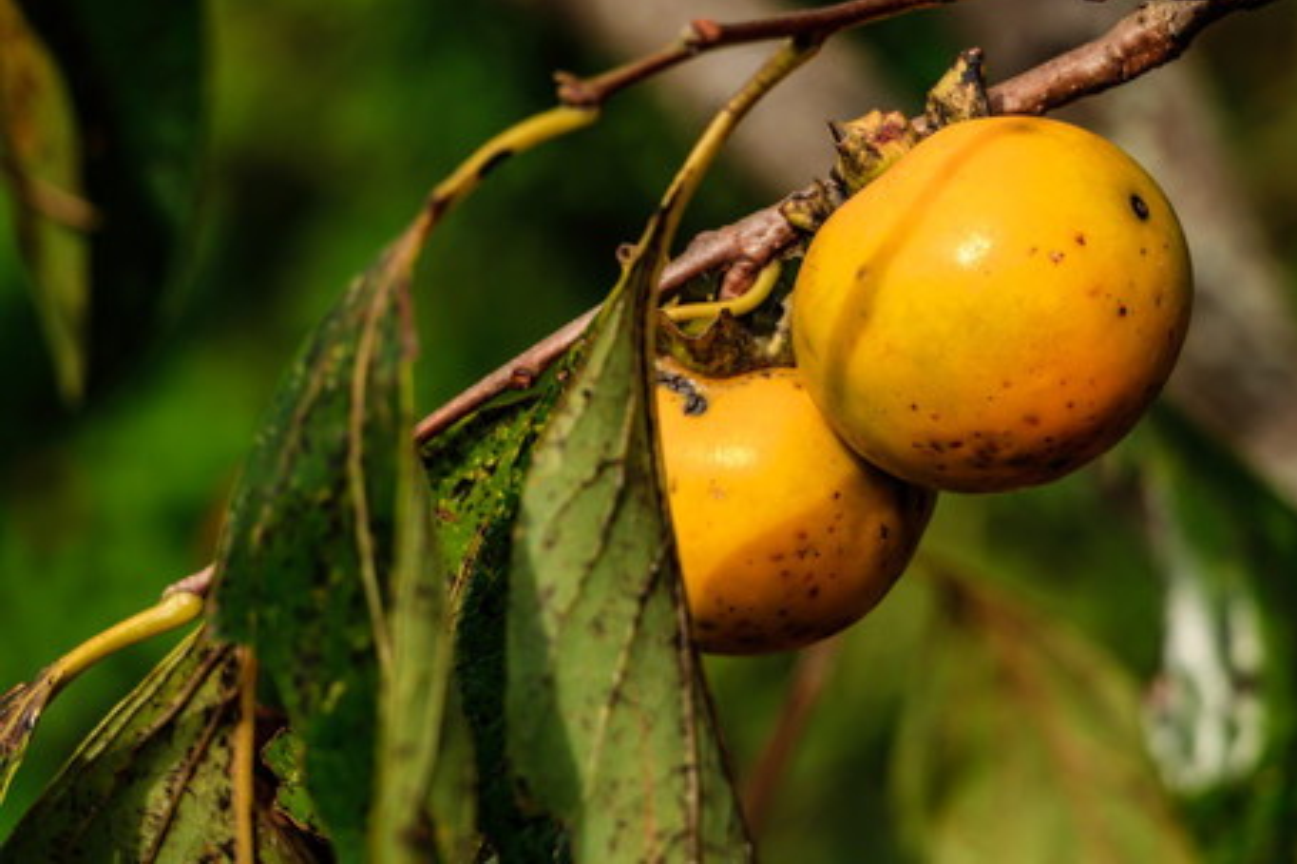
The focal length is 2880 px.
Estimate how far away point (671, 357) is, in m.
0.321
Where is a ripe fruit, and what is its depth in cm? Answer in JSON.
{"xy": [993, 306], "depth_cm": 28.9}
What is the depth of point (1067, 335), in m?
0.291
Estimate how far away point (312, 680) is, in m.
0.282
